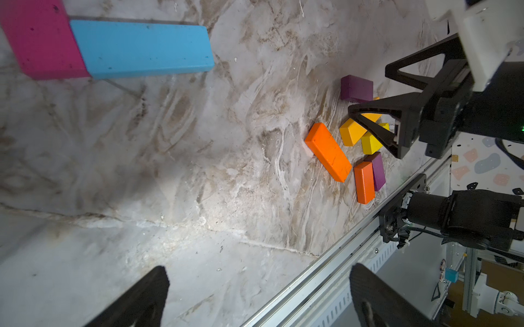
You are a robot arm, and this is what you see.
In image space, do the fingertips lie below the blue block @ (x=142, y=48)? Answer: Yes
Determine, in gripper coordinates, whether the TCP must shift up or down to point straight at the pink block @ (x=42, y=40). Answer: Up
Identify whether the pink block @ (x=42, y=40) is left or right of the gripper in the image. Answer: Left
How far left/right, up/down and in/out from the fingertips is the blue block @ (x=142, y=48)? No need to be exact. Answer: Left by 0.08 m, up by 0.10 m, forward by 0.09 m
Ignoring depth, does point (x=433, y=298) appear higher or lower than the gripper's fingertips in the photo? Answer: Lower
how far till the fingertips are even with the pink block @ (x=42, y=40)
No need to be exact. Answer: Approx. 0.07 m
